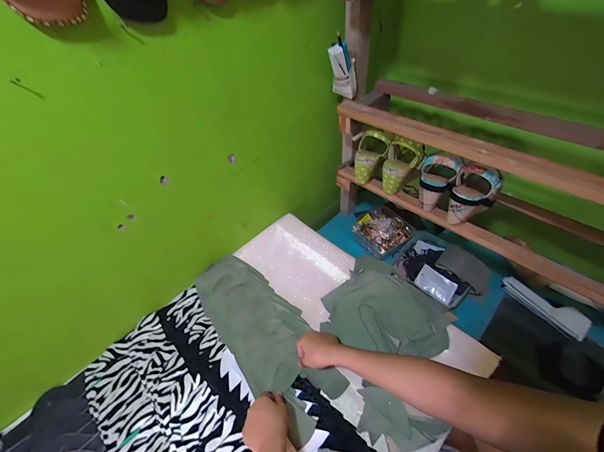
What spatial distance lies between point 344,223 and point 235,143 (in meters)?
0.552

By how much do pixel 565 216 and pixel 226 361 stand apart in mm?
853

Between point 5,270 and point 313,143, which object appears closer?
point 5,270

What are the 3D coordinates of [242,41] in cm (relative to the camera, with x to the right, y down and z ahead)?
(-11.0, -34.3, 49.8)

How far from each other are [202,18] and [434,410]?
2.190 ft

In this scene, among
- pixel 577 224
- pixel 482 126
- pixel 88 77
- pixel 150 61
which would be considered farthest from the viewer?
pixel 482 126

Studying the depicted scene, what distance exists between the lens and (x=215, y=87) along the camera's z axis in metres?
0.496

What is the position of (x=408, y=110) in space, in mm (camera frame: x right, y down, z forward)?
(350, -380, 881)

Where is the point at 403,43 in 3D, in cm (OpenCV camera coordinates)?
(33.3, -59.8, 87.8)

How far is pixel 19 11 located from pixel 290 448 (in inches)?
27.82

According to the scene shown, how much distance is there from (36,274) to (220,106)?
50.2cm

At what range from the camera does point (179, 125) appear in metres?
0.481

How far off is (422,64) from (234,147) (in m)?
0.704

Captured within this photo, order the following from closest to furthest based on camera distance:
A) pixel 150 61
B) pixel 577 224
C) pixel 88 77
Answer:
pixel 88 77
pixel 150 61
pixel 577 224

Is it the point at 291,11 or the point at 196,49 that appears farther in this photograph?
the point at 291,11

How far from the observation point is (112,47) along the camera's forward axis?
36.5 centimetres

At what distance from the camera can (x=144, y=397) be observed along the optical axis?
0.535 meters

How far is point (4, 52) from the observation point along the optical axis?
11.86 inches

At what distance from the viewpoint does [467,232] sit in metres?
0.616

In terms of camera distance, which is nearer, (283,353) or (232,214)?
(283,353)

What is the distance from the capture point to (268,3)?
49.1 centimetres

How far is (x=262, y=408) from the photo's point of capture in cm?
45.3

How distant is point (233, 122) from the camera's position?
1.909 feet
